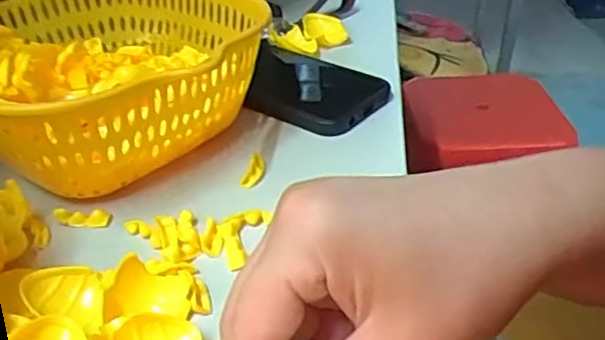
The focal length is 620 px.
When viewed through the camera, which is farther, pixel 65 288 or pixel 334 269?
pixel 65 288

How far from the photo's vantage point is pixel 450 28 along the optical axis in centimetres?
191.8

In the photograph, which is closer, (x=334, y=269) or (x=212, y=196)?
(x=334, y=269)

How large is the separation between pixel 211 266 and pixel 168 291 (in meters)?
0.033

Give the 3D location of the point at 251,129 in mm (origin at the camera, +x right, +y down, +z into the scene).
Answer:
(-35, -28, 432)

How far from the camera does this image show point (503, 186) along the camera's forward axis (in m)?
0.202

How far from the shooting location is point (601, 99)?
1948 mm

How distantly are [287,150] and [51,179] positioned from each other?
0.489 ft

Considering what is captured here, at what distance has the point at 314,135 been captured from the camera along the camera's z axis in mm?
426

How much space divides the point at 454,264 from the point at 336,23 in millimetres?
412

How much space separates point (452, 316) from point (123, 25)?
39.0cm

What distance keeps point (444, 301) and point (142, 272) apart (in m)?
0.154

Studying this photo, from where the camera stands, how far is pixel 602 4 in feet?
7.861

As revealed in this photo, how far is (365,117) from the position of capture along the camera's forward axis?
1.430 ft

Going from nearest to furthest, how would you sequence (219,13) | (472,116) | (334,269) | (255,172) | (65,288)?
(334,269) → (65,288) → (255,172) → (219,13) → (472,116)

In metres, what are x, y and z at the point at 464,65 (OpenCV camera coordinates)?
(0.466, -0.302, 1.802)

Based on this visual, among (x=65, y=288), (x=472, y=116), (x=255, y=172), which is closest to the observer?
(x=65, y=288)

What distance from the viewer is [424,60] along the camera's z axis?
173.6cm

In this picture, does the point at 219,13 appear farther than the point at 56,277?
Yes

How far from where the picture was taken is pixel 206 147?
1.331 feet

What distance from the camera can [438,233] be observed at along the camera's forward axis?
0.615 ft

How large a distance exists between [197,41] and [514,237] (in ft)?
1.083

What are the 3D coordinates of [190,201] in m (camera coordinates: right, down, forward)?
(-0.065, 0.018, 0.362)
